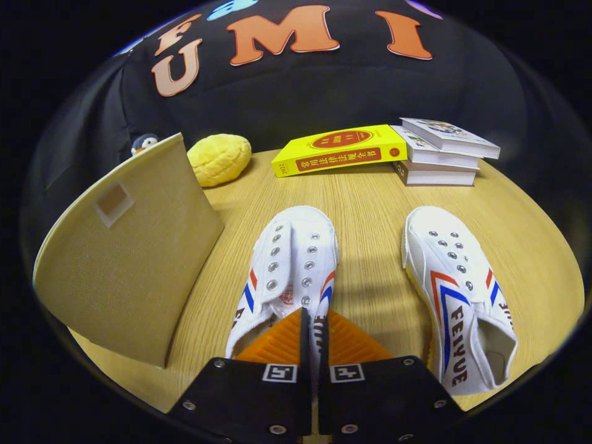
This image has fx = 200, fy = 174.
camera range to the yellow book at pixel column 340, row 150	13 inches
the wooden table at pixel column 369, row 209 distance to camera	10 inches
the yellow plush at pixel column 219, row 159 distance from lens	15 inches
